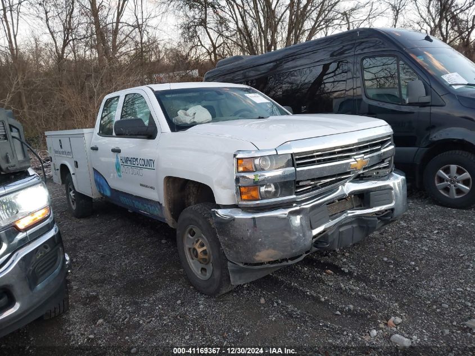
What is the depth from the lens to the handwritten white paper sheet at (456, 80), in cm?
472.3
